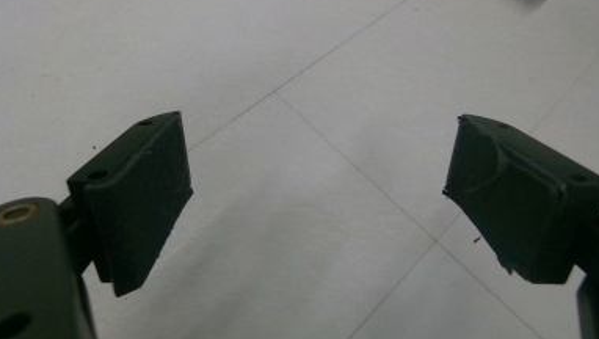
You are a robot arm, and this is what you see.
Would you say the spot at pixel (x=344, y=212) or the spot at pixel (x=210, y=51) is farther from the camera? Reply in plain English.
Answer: The spot at pixel (x=210, y=51), it's more distant.
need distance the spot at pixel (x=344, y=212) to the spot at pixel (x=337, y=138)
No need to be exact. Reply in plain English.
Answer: The distance is about 33mm.
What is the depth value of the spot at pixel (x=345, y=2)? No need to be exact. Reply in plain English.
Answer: Depth: 182mm.
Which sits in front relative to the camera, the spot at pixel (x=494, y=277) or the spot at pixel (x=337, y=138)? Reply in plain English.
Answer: The spot at pixel (x=494, y=277) is the nearer one.
